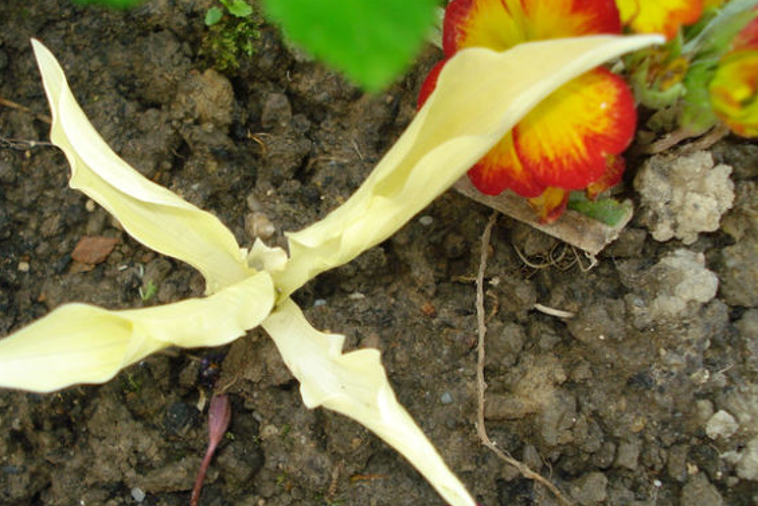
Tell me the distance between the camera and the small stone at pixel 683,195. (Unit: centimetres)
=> 29.6
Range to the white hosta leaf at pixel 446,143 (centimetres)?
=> 24.6
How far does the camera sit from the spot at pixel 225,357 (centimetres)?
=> 30.9
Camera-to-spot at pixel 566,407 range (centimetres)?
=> 29.9
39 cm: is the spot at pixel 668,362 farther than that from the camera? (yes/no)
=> No.
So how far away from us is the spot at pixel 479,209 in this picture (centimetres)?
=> 31.1
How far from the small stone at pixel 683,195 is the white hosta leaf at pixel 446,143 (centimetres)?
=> 8.2
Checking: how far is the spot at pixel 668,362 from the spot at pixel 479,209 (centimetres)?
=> 6.0
